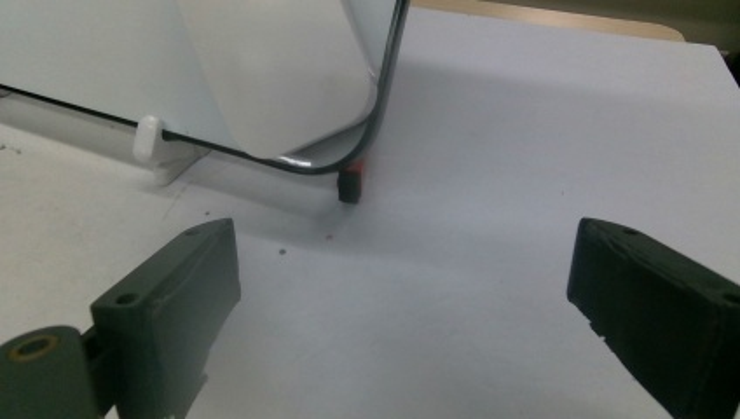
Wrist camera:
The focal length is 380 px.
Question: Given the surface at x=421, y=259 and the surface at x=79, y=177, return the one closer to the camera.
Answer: surface at x=421, y=259

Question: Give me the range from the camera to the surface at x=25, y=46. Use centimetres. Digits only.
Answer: 20.6

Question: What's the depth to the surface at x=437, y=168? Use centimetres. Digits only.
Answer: 21.3

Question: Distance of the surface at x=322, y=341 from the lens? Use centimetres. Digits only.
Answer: 14.9

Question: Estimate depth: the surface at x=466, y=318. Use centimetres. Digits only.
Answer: 15.6

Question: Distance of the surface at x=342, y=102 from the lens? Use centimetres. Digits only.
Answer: 14.4

